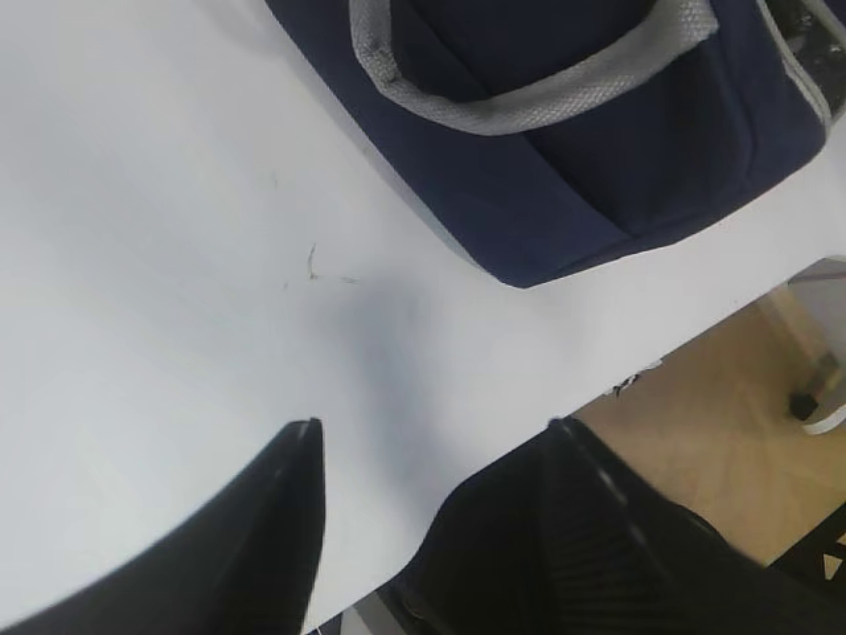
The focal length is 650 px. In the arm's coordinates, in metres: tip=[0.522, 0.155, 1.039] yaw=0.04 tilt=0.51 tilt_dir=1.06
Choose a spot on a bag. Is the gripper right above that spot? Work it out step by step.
Bag: at (574, 135)
Going straight down, the gripper lands at: (298, 383)
Error right in the image: about 0.086 m
Error up in the image: about 0.105 m
Image right, in the arm's axes = (cos(yaw), sin(yaw)) = (cos(0.04), sin(0.04)) = (0.999, 0.040)
Image up, in the arm's axes = (-sin(yaw), cos(yaw)) = (-0.040, 0.999)
Move = error right * image right + error up * image up = 0.086 * (0.999, 0.040) + 0.105 * (-0.040, 0.999) = (0.082, 0.108) m
Target = tip + move = (0.522, 0.155) + (0.082, 0.108) = (0.604, 0.263) m
Distance to move = sqrt(0.082^2 + 0.108^2) = 0.136 m
Lined up (within 0.02 m)? 0.136 >= 0.02, so no
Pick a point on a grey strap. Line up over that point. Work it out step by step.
Grey strap: at (677, 25)
Going straight down, the gripper lands at: (298, 383)
Error right in the image: about 0.085 m
Error up in the image: about 0.119 m
Image right, in the arm's axes = (cos(yaw), sin(yaw)) = (cos(0.04), sin(0.04)) = (0.999, 0.040)
Image up, in the arm's axes = (-sin(yaw), cos(yaw)) = (-0.040, 0.999)
Move = error right * image right + error up * image up = 0.085 * (0.999, 0.040) + 0.119 * (-0.040, 0.999) = (0.080, 0.122) m
Target = tip + move = (0.522, 0.155) + (0.080, 0.122) = (0.602, 0.277) m
Distance to move = sqrt(0.080^2 + 0.122^2) = 0.146 m
Lined up before moving (within 0.02 m)? 0.146 >= 0.02, so no
